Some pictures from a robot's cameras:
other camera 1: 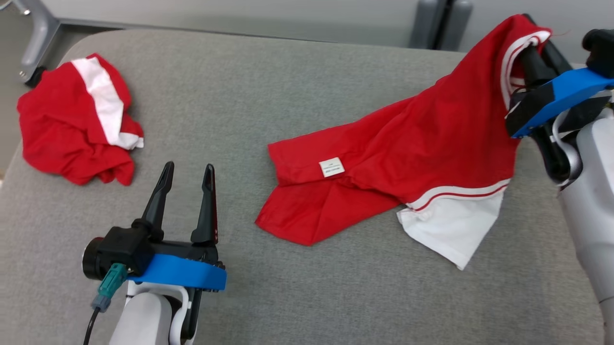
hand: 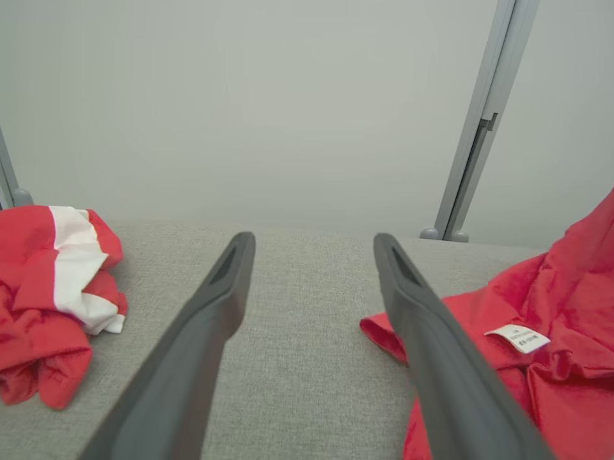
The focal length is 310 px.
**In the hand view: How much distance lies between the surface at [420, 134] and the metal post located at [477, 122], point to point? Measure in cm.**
11.3 centimetres

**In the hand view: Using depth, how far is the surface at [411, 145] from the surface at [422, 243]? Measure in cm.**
29.8 centimetres

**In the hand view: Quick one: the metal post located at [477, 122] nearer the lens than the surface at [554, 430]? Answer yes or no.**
No

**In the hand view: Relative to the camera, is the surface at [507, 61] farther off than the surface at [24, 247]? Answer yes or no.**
Yes

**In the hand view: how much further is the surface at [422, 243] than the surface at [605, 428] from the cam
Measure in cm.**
23.4 centimetres

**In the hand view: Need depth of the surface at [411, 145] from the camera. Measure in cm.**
61.9 centimetres

